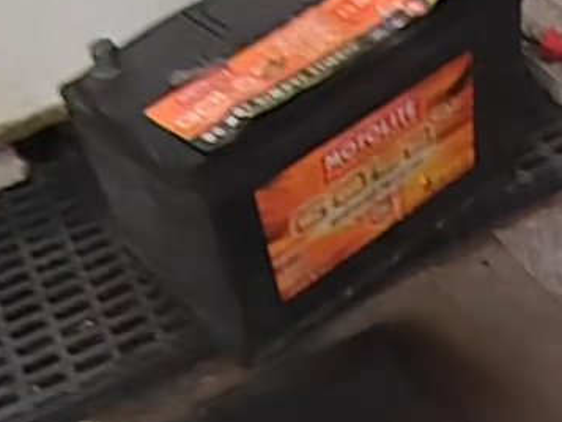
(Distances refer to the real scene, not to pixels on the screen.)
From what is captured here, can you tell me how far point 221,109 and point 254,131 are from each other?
0.028 m

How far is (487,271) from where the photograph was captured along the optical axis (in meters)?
0.758

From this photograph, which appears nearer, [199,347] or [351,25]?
[351,25]

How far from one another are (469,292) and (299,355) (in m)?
0.160

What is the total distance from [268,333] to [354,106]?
179mm

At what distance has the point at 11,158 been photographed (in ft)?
2.835

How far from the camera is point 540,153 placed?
2.640ft

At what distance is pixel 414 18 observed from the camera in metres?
0.631

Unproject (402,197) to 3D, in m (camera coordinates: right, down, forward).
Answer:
(0.092, -0.010, 0.691)

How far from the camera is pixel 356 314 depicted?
718mm

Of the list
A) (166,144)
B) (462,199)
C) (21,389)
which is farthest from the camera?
(462,199)

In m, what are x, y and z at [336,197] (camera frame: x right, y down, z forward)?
(0.039, -0.009, 0.645)

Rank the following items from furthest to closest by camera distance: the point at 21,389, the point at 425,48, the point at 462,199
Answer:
the point at 462,199 > the point at 21,389 > the point at 425,48

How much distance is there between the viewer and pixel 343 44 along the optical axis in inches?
24.14

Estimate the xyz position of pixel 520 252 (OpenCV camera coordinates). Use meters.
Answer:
(0.201, 0.035, 0.760)

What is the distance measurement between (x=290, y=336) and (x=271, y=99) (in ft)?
0.641

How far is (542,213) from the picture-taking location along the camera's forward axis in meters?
0.773

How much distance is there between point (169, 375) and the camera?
722mm

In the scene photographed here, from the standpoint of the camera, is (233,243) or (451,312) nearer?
(233,243)

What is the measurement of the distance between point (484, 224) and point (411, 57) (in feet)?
0.652

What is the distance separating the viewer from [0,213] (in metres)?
0.865

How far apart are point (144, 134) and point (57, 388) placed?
24.0cm

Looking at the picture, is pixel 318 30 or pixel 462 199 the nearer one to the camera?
pixel 318 30
